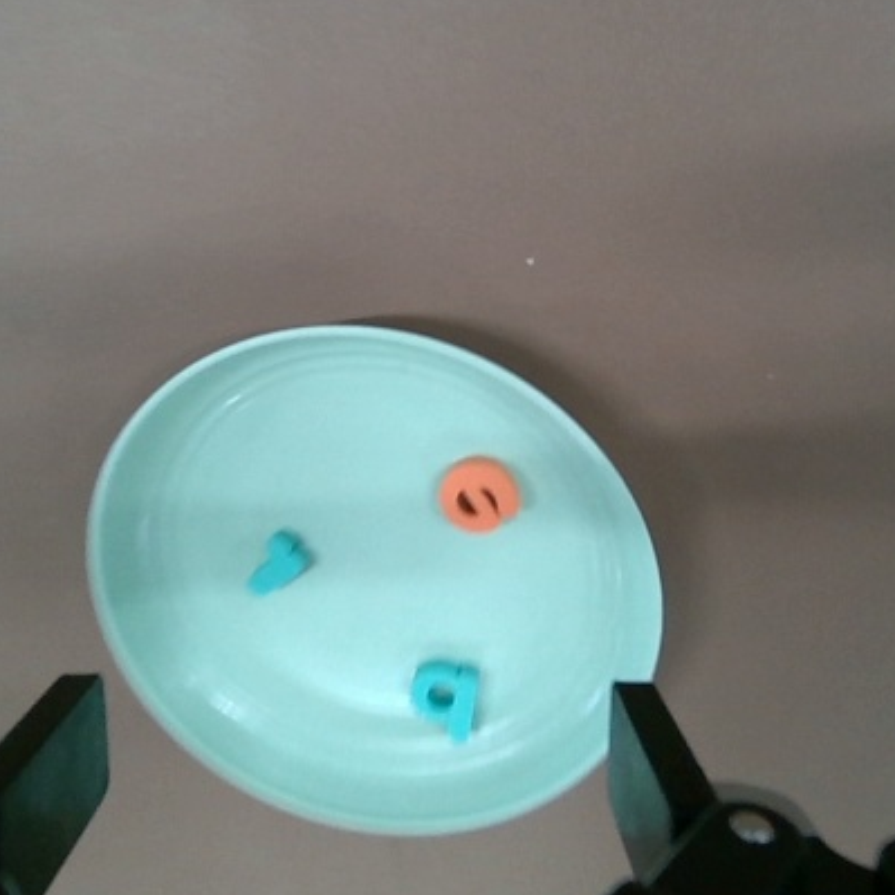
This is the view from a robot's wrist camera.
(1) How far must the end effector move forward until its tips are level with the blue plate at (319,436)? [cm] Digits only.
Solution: 14.2
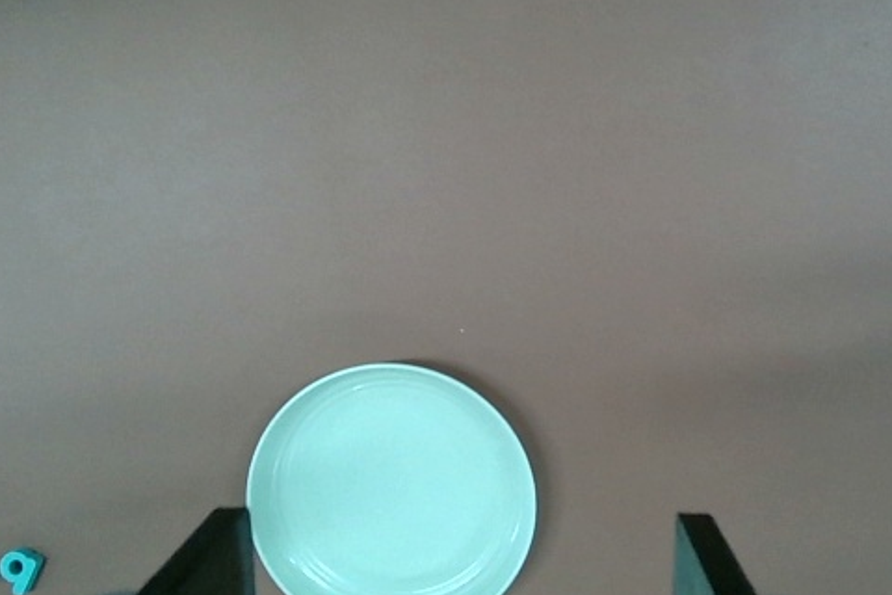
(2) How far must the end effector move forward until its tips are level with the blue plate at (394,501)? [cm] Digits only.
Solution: 33.5
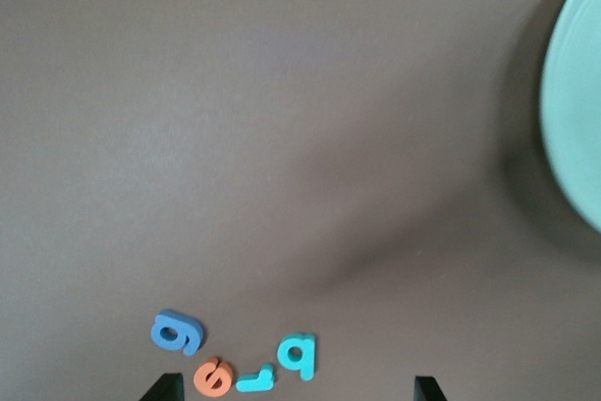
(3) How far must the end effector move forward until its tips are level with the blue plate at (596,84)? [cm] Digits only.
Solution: 7.6
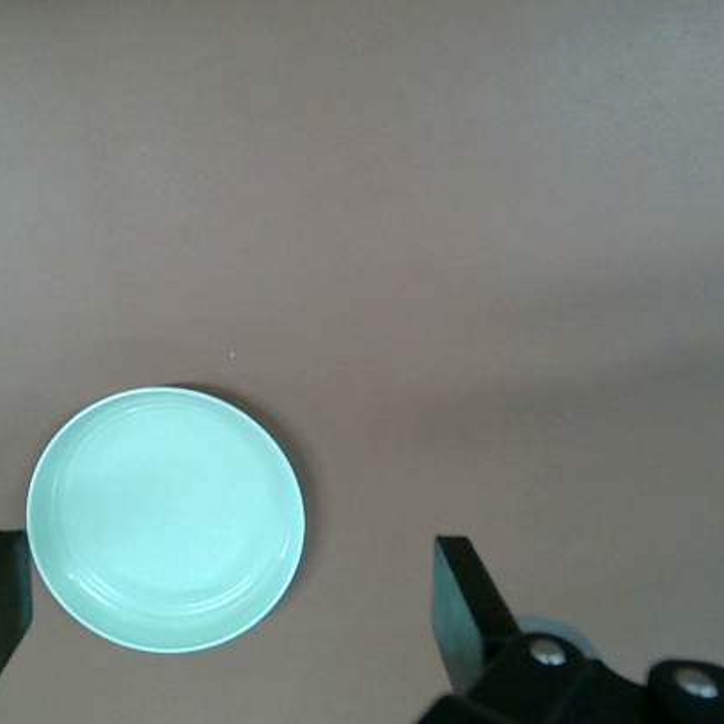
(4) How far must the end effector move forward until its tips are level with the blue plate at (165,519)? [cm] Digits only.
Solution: 33.3
